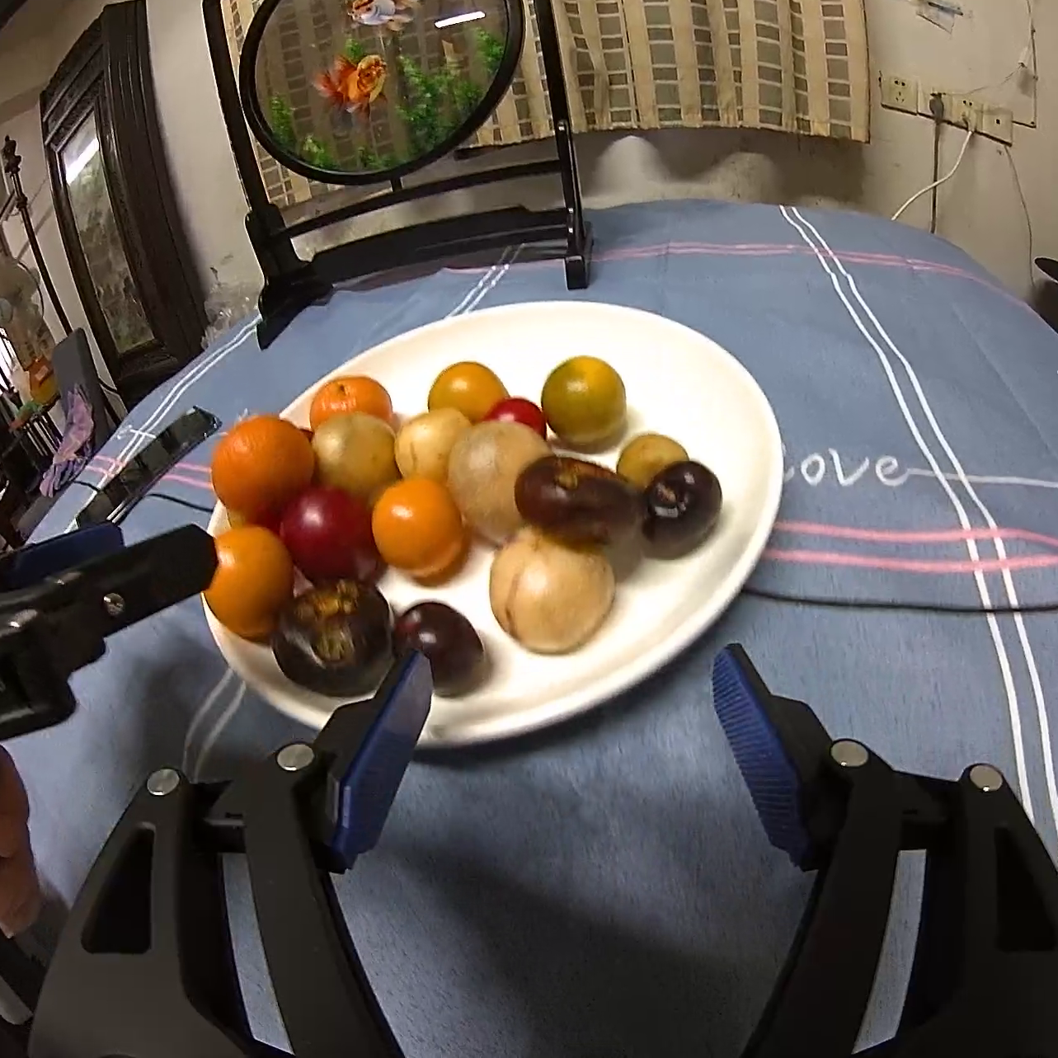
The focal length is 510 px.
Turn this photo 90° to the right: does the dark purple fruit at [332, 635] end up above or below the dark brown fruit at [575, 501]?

Above

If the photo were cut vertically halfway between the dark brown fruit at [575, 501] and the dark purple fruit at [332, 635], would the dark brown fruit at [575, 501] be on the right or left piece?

Right

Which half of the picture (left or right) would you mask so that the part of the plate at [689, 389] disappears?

Right

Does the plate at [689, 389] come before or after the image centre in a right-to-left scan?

Before

